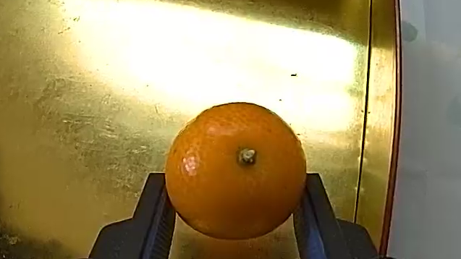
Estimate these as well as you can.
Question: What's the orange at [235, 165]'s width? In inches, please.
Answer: 1.3 in

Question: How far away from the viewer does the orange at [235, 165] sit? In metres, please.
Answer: 0.097 m

